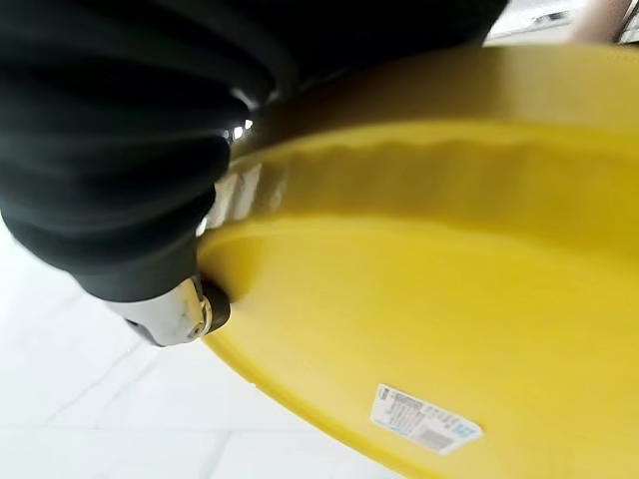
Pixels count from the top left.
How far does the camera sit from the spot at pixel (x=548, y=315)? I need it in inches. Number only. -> 3.0
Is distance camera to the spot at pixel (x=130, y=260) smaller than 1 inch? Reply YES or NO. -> NO
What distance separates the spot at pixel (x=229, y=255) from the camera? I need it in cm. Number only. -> 10.4
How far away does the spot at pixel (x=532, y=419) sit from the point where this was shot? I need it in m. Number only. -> 0.121
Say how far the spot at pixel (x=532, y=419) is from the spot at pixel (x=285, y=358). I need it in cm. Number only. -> 10.4
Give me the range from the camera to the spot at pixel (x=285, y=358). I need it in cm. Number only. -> 15.5
